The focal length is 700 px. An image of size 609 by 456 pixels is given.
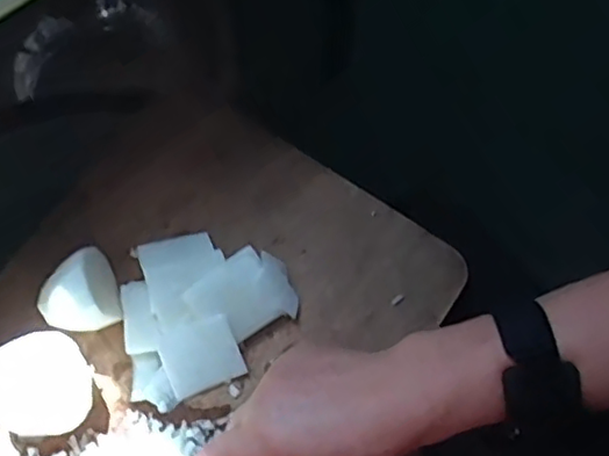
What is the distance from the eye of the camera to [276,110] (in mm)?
1371

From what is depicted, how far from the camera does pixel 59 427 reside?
47.4 cm

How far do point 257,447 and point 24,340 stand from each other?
19.3 cm

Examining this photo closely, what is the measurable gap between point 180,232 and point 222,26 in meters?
0.854

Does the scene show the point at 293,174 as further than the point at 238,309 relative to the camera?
Yes

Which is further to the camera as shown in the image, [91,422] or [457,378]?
[91,422]

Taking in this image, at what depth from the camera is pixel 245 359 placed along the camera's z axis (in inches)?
19.62

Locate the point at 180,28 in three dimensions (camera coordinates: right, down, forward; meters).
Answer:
(-0.218, -0.352, 1.227)

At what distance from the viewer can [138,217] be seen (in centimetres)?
54.0

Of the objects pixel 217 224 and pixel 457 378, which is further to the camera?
pixel 217 224

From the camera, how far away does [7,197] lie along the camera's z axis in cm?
60.0

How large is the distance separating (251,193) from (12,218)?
220 mm

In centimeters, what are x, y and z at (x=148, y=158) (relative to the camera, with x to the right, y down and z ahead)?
(-12.4, -5.5, 55.0)

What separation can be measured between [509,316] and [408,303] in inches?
26.49

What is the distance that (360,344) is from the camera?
0.517m

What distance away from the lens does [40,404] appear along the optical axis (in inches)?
18.43

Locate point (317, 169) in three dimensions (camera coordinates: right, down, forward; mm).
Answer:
(11, -46, 555)

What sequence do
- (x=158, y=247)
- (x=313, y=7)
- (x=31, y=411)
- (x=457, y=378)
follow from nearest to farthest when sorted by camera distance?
(x=457, y=378) → (x=31, y=411) → (x=158, y=247) → (x=313, y=7)

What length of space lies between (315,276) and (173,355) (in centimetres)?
12.2

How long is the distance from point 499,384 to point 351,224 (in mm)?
218

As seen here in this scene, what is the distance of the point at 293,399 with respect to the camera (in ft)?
1.196

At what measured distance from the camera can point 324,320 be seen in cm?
52.1

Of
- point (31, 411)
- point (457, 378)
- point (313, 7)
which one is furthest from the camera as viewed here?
point (313, 7)
